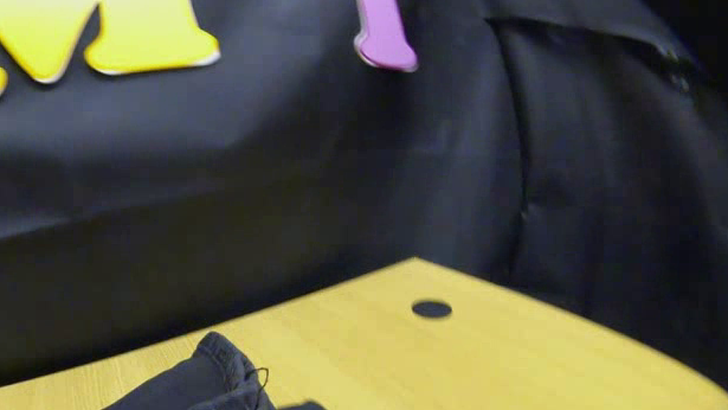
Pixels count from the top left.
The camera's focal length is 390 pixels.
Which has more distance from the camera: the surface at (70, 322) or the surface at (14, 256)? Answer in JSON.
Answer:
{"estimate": "surface at (70, 322)"}
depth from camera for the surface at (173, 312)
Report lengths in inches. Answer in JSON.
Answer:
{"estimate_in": 14.9}
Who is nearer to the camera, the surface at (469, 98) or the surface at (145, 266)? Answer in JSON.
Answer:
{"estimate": "surface at (145, 266)"}
